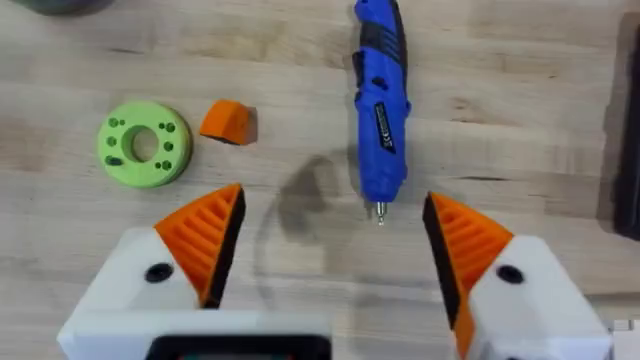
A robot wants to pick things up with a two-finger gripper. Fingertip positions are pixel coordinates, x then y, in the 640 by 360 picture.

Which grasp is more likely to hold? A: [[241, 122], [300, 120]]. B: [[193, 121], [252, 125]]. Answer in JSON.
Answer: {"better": "B", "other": "misses"}

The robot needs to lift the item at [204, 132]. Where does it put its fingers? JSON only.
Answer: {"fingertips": [[215, 155], [231, 90]]}

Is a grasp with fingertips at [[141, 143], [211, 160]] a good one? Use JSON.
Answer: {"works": false, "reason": "blocked"}

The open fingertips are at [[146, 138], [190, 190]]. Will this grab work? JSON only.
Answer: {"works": true}

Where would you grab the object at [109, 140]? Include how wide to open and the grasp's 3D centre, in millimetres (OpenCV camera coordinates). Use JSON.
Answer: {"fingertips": [[148, 143], [157, 94]], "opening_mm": 52, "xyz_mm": [-180, -59, 383]}

